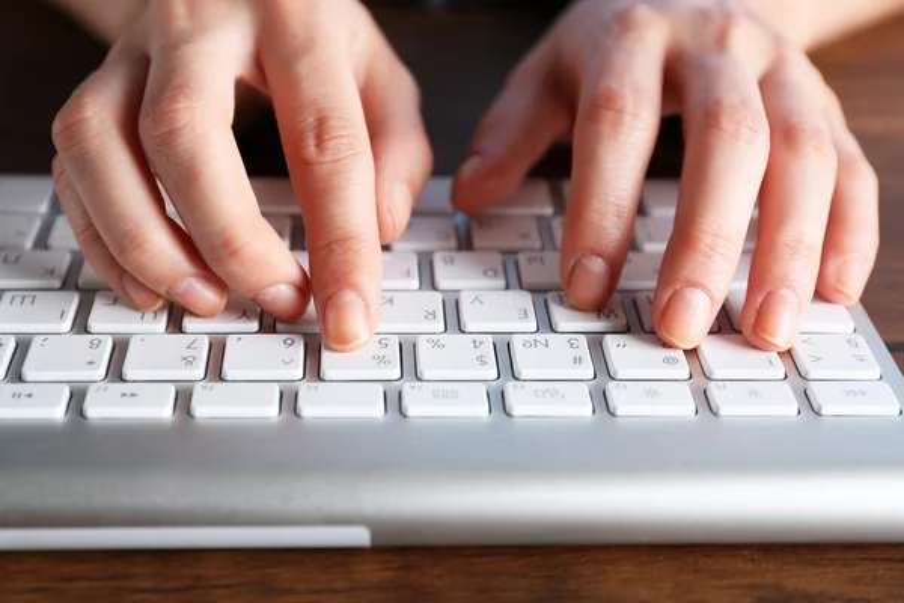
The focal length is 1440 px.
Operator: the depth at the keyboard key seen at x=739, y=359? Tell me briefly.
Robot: The depth is 28.8 centimeters.
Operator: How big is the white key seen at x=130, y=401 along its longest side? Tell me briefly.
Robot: It's 1.7 centimeters long.
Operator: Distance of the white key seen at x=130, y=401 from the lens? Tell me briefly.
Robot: Around 26.9 centimeters.
